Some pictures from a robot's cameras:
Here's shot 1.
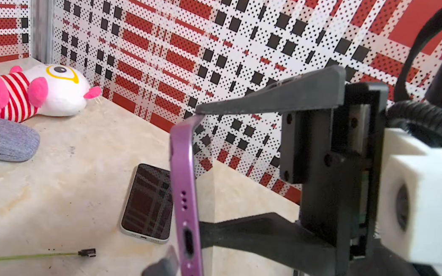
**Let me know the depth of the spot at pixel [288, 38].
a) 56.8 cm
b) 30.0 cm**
a

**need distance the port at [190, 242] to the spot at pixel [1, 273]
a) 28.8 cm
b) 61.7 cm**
a

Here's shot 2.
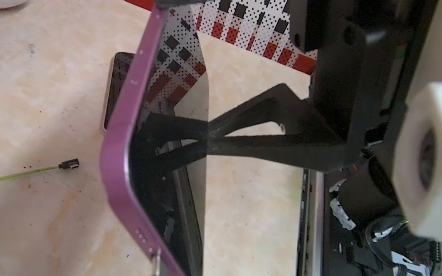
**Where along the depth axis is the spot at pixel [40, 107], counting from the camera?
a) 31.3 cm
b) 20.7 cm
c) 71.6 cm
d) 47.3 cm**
a

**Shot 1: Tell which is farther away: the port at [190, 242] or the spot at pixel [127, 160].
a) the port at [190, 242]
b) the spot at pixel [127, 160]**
b

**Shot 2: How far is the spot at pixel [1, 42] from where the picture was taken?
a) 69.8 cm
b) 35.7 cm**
b

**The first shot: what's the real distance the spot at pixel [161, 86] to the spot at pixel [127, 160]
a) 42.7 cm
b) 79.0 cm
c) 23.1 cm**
c

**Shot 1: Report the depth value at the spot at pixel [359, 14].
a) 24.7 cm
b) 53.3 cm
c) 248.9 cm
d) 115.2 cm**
b

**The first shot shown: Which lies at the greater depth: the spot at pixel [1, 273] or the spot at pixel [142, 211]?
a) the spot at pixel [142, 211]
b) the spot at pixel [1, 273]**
a

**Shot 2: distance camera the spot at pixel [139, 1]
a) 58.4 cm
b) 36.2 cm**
a

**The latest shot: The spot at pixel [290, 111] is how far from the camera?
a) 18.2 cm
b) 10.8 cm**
a

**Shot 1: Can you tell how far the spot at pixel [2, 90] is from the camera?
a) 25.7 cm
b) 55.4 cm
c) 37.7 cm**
c

